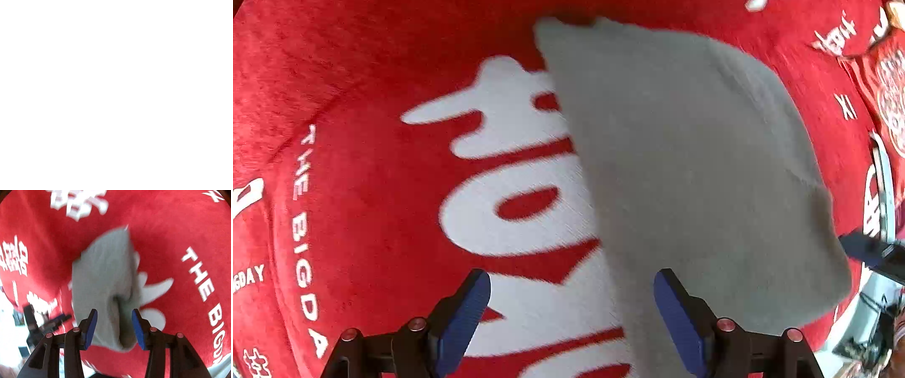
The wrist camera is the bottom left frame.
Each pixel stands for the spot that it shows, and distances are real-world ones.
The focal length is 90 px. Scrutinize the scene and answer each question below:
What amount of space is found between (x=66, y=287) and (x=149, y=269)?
384mm

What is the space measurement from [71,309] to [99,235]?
31.8 cm

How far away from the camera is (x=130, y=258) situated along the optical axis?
183 mm

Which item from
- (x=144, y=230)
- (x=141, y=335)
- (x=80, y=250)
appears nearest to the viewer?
(x=141, y=335)

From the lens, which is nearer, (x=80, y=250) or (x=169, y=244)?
(x=169, y=244)

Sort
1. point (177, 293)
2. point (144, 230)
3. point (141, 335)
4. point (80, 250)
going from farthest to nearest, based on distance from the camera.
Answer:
point (80, 250), point (144, 230), point (177, 293), point (141, 335)

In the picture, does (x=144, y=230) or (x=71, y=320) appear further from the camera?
(x=71, y=320)

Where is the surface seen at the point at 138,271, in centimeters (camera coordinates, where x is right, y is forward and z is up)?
(4.3, 17.3, 2.3)

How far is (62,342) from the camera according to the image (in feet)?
0.203

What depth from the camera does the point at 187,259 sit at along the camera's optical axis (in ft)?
0.391

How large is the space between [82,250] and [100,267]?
104mm

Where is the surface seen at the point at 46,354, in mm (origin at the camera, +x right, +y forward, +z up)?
(-54, 42, -54)

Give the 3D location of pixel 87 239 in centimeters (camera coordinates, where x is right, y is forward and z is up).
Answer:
(-8.2, 25.0, 13.1)

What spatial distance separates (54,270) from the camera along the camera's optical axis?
306 mm

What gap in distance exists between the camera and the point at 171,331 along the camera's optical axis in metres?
0.121

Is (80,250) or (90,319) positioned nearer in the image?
(90,319)

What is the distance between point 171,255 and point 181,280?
4.6 centimetres

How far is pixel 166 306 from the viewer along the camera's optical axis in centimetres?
13.4

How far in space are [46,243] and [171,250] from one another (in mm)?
303

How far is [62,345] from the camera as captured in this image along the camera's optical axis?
0.202ft

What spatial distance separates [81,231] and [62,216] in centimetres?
7.0

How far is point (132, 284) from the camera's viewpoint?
0.576ft

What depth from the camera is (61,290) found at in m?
0.452
